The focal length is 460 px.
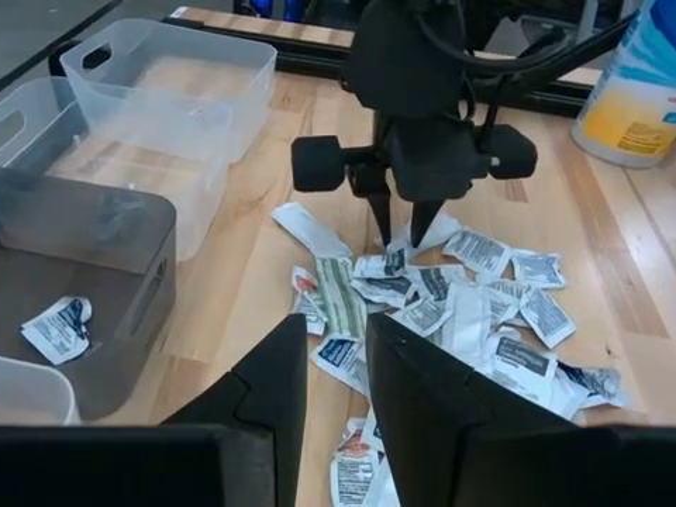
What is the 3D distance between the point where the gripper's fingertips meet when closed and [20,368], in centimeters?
20.0

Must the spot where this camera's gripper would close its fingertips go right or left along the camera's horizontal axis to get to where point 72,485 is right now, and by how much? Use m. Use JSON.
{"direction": "left", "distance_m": 0.021}

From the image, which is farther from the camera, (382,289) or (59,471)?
(382,289)

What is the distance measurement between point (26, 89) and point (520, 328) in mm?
484

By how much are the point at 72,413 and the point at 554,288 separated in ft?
1.263

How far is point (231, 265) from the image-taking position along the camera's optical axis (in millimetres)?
389

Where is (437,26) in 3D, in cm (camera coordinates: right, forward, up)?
(5.5, 26.1, 12.7)

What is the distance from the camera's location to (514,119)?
25.39 inches

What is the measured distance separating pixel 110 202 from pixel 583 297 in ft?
1.320

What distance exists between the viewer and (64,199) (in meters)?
0.324

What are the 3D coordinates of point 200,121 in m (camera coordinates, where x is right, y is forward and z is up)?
(-0.141, 0.455, 0.134)

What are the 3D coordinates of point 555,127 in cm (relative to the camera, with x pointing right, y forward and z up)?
(29.2, 64.3, 17.1)

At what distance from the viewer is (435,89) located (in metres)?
0.264

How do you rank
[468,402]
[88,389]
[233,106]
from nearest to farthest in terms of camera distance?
[468,402] < [88,389] < [233,106]

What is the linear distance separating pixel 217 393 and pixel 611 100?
62.7 cm

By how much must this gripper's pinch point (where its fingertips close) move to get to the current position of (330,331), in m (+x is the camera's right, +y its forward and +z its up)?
(-0.007, 0.235, -0.039)

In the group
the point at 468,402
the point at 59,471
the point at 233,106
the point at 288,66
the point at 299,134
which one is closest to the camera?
the point at 59,471

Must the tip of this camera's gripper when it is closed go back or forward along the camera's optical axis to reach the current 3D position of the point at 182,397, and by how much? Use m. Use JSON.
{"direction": "forward", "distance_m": 0.189}

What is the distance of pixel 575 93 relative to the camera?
67.5cm

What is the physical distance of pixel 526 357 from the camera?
0.352 metres

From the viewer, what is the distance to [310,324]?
35.0 cm

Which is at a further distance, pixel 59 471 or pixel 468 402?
pixel 468 402

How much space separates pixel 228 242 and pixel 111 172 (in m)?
0.158

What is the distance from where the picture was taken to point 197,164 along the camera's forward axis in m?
0.478

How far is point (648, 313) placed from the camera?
0.418 metres

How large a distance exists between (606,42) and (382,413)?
25.82 inches

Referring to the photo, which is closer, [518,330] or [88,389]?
[88,389]
